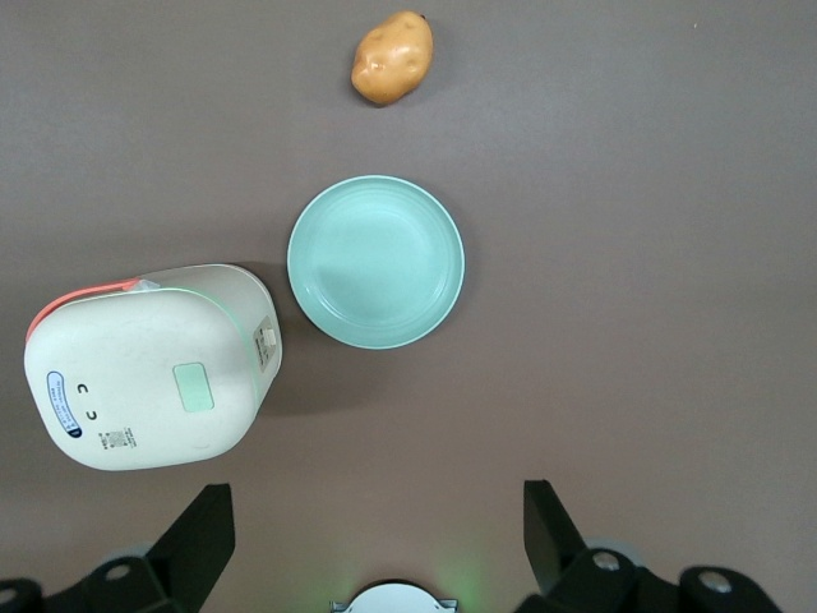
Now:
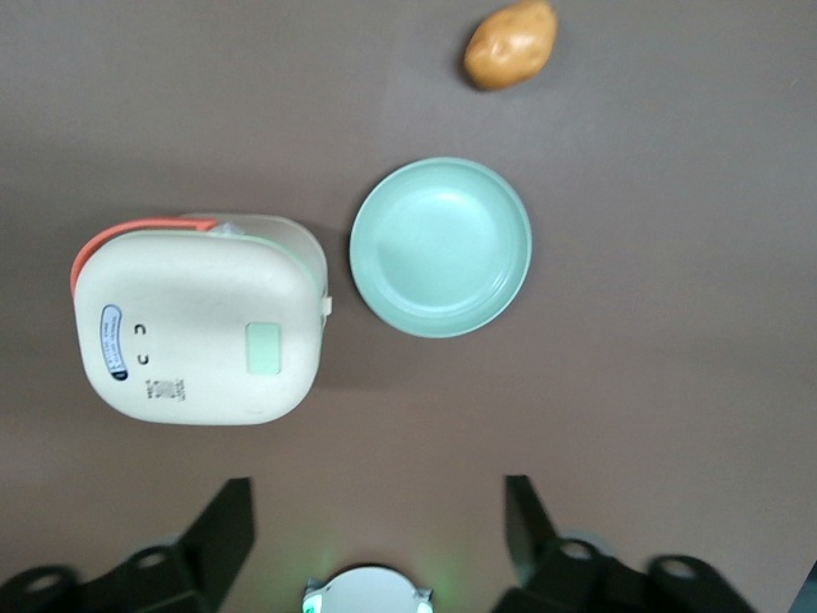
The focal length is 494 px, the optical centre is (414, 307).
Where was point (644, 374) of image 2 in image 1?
[619, 348]
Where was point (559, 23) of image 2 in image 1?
[435, 26]
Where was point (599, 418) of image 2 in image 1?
[583, 400]
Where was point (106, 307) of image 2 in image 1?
[49, 373]
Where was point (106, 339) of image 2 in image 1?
[56, 402]
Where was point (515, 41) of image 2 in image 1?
[389, 54]
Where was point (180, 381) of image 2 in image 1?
[128, 429]
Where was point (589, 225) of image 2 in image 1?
[520, 210]
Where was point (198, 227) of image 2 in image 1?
[124, 288]
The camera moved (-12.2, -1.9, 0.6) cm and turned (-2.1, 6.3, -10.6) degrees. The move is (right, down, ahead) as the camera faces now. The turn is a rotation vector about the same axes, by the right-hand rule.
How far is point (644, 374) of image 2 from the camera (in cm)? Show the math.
In image 1: (619, 348)
Lens distortion: small
Without the rotation = (619, 348) rotated by (2.1, -6.3, 10.6) degrees = (549, 359)
Disparity in x = 549 - 644 = -95 px
Pixels from centre = 549 - 414 = 135 px
Depth = (focal length * move right - pixels from centre * move ahead) / disparity = (494 * (-12.2) - 135 * 0.6) / (-95) = (-6026.8 - 81) / (-95) = -6107.8 / (-95) = 64.3 cm
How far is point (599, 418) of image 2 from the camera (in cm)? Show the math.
In image 1: (583, 400)
Lens distortion: small
Without the rotation = (583, 400) rotated by (2.1, -6.3, 10.6) degrees = (506, 403)
Disparity in x = 506 - 599 = -93 px
Pixels from centre = 506 - 414 = 92 px
Depth = (focal length * move right - pixels from centre * move ahead) / disparity = (494 * (-12.2) - 92 * 0.6) / (-93) = (-6026.8 - 55.2) / (-93) = -6082 / (-93) = 65.4 cm
